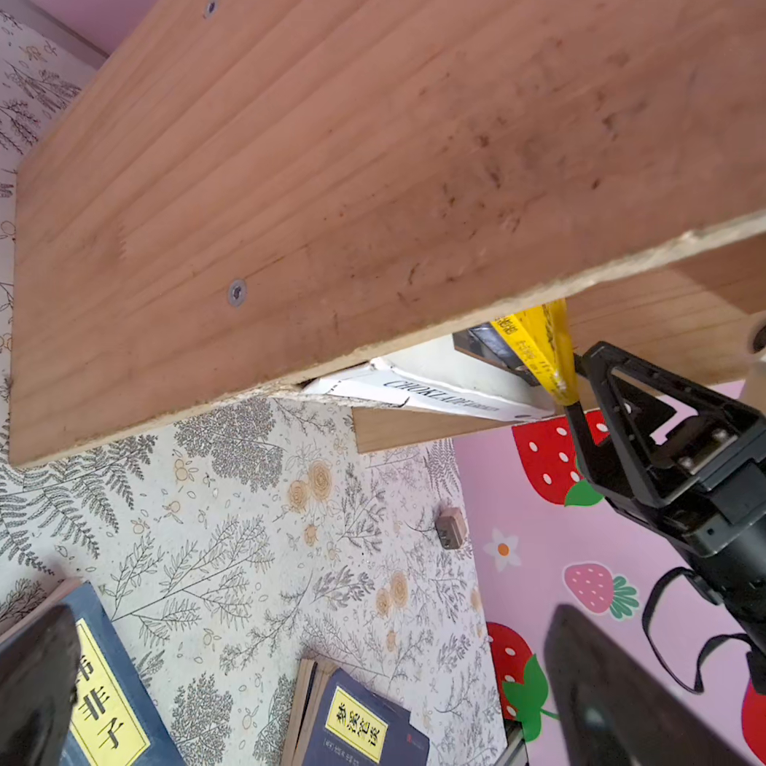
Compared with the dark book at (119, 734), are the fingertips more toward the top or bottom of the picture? top
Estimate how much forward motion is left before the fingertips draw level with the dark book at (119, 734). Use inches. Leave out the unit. 4.2
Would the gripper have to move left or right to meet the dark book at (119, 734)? left
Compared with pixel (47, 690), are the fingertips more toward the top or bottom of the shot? top
